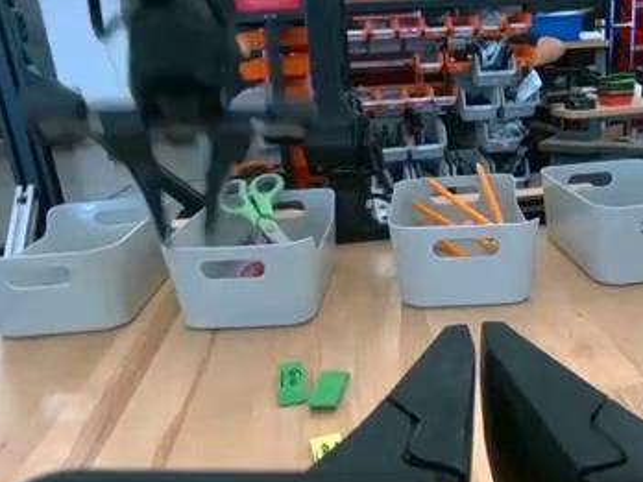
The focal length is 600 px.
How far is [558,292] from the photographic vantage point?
542 millimetres

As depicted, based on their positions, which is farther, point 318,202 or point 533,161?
point 533,161

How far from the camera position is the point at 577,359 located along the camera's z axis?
0.431 metres

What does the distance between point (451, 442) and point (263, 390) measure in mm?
405

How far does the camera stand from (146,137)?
0.409 m

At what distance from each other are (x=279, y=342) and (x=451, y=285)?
0.524 feet

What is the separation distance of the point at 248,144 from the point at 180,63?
0.069 m

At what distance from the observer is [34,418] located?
46.0cm

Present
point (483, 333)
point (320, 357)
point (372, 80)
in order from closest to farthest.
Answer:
point (483, 333) → point (320, 357) → point (372, 80)

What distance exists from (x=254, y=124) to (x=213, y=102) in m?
0.034

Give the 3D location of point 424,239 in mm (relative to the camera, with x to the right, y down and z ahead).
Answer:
(91, -2, 519)

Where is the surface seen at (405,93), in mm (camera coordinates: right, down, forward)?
(339, -588, 2362)

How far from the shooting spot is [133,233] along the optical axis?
1.974ft

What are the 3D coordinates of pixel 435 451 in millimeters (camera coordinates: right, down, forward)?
(12, 22, 60)

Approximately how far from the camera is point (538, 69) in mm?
2391

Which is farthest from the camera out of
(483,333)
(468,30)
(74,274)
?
(468,30)

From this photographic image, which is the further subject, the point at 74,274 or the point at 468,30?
the point at 468,30

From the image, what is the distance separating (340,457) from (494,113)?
2.314 meters

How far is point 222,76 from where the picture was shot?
0.418 meters

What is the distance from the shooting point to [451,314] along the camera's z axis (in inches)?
20.88

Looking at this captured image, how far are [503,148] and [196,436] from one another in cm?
206.0

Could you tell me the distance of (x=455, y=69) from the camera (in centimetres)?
224.0

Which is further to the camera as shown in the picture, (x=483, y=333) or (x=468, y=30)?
(x=468, y=30)
